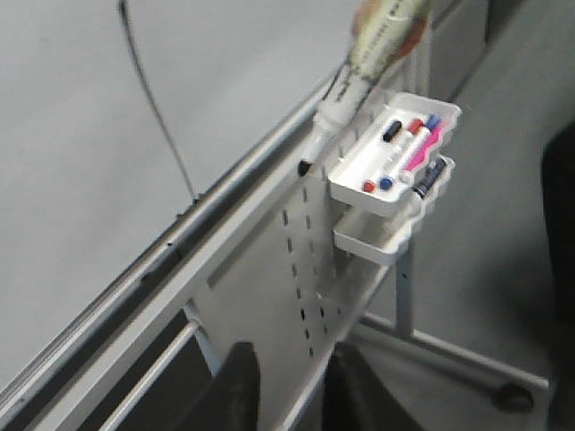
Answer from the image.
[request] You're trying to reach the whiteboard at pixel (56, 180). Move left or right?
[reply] Left
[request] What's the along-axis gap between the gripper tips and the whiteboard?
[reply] 20.8 cm
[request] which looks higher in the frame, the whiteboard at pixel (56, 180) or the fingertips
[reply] The whiteboard at pixel (56, 180)
